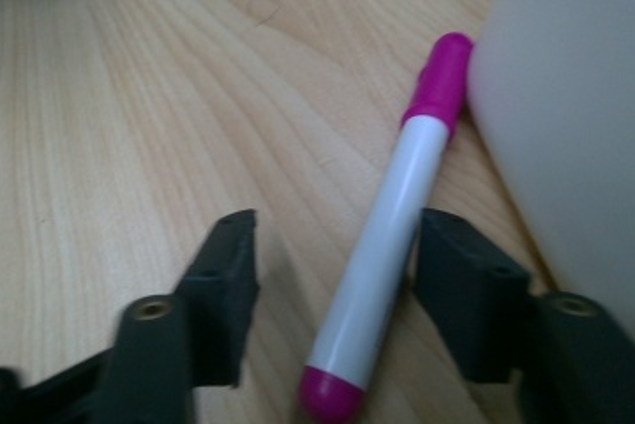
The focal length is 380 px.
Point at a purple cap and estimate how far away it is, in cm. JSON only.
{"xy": [438, 98], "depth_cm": 12.4}
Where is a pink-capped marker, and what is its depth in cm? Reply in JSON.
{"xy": [343, 357], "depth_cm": 9.0}
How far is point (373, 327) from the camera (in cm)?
9.4
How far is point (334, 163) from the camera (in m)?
0.129
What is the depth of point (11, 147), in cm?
13.3
